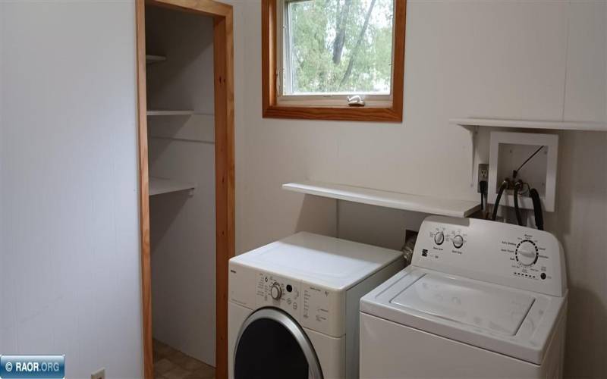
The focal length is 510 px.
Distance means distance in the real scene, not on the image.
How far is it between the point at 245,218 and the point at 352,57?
3.51 feet

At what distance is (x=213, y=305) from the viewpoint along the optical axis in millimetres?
3035

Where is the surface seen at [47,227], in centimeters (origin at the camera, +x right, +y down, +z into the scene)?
(-99, 14, 197)

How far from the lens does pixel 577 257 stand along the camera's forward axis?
1.85 metres

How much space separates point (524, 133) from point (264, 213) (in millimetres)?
1422

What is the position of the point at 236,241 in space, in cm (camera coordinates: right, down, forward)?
(-38, 29, 286)

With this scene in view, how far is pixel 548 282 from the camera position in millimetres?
1712

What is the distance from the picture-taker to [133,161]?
88.5 inches

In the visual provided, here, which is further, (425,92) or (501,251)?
(425,92)

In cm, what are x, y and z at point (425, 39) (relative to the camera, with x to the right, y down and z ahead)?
(50, -62, 212)

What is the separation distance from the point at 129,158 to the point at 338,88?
3.42ft

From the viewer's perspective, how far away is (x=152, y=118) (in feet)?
10.8

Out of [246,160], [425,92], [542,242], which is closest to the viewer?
[542,242]

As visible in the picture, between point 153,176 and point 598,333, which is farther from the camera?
point 153,176

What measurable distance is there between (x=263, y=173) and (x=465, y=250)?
125 centimetres

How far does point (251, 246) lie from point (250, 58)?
104 centimetres

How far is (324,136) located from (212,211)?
34.2 inches

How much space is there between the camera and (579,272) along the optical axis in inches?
73.0

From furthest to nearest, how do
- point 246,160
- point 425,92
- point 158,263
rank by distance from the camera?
point 158,263 > point 246,160 > point 425,92

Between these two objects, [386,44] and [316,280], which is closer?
[316,280]

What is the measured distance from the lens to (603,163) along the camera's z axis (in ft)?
5.82

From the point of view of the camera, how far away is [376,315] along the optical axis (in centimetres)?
163

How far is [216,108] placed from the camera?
2734 mm
